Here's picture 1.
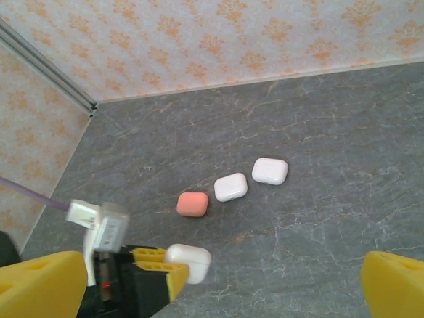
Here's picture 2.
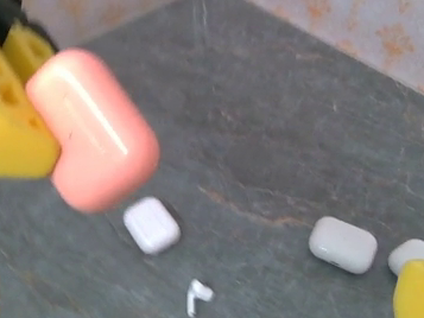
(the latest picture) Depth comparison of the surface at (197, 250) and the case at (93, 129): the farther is the surface at (197, 250).
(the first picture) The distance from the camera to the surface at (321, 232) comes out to 408mm.
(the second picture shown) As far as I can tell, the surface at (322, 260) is 467mm from the camera.
